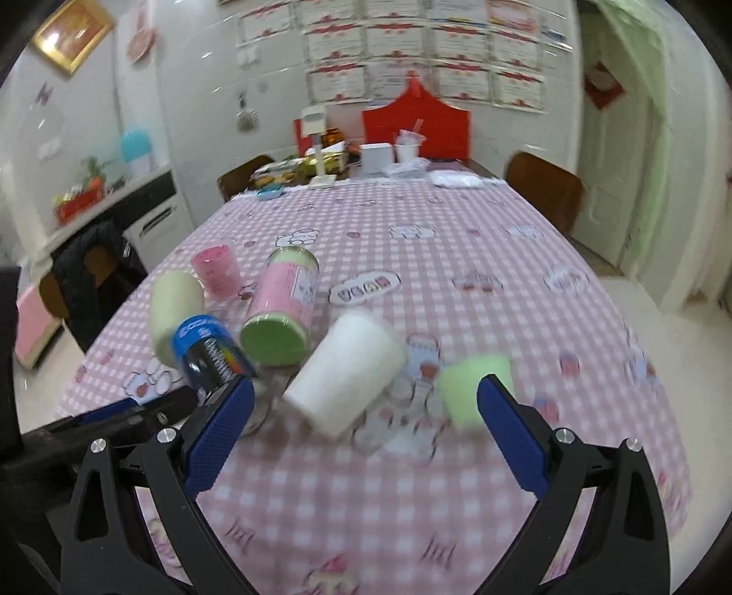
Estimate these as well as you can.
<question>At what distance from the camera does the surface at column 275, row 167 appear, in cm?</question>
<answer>84 cm</answer>
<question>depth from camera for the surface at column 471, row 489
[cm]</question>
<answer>16 cm</answer>
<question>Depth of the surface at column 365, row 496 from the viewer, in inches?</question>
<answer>7 in</answer>
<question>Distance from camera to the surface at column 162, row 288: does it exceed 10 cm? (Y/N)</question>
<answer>Y</answer>
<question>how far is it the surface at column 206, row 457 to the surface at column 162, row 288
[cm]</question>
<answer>29 cm</answer>
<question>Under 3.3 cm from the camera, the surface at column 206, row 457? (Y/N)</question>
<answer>N</answer>
